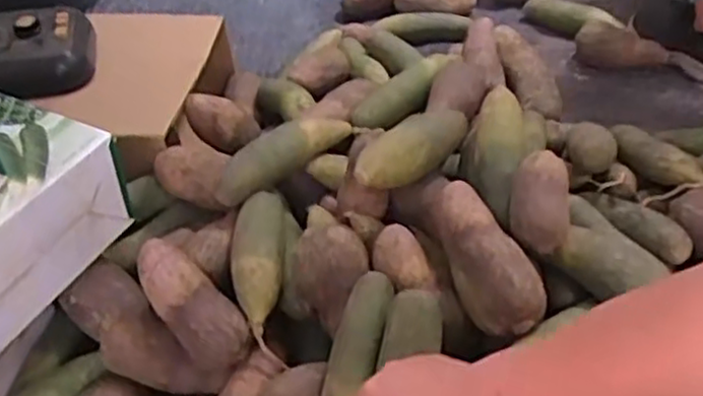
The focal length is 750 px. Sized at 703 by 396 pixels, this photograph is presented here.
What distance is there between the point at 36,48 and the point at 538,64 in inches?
30.28

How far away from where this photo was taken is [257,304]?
31.81 inches

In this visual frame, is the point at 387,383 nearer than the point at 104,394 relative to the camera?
Yes

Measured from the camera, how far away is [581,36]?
134.1 cm

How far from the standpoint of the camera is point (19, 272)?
0.769m

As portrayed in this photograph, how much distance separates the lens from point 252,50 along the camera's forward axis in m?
1.526

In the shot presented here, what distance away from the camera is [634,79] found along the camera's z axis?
127.9 cm

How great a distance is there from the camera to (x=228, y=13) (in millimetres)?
1665

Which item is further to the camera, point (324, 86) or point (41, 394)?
point (324, 86)

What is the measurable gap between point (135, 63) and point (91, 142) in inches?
17.76

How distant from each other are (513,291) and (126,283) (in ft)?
1.563

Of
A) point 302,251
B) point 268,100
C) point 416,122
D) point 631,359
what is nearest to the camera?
point 631,359

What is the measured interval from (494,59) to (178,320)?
64.1 centimetres

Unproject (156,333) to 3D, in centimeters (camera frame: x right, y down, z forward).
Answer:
(-21.0, 14.6, 80.6)

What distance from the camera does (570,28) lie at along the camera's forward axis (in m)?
1.409

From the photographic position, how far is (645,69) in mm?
1283

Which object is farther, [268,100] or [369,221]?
[268,100]

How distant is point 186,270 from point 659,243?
0.507 meters

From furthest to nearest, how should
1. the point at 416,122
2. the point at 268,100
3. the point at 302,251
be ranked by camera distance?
the point at 268,100 > the point at 416,122 > the point at 302,251

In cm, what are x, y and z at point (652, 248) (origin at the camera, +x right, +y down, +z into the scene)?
(32.4, 5.4, 80.3)

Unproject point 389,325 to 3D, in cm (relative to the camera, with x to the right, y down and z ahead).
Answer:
(3.5, 11.9, 69.4)

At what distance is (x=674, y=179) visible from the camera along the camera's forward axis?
2.891ft

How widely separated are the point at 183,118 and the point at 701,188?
27.70 inches
